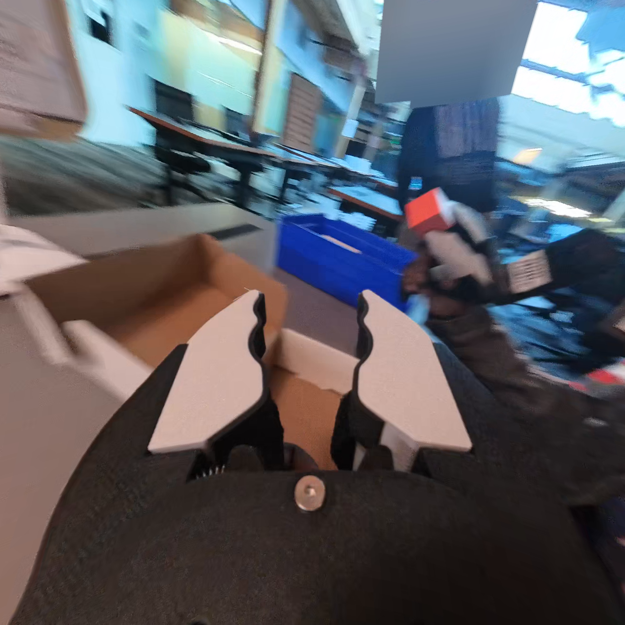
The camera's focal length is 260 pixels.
In this image, the depth of the spot at [273, 312] is roughly 0.28 metres.
From where the picture was taken, the spot at [81, 16] is about 3.26 metres away.
The camera's distance to the spot at [118, 392] comes out to 0.18 metres.
The camera depth at the spot at [508, 311] is 3.09 metres.
